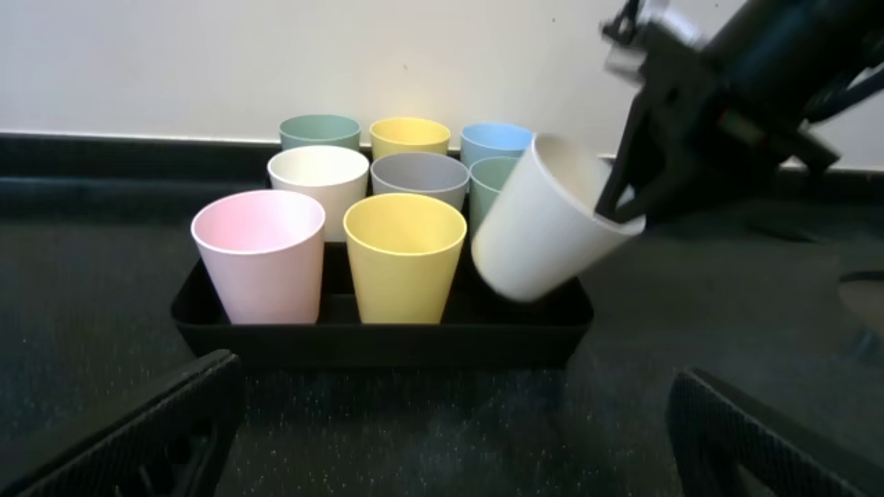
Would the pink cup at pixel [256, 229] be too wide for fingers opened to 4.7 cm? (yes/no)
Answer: yes
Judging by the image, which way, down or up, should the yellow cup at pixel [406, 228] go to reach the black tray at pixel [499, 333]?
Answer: down
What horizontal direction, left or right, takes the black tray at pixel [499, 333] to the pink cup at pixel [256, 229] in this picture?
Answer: left
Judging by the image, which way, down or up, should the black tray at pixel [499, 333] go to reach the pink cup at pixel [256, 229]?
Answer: up
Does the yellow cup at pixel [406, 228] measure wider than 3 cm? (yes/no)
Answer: yes
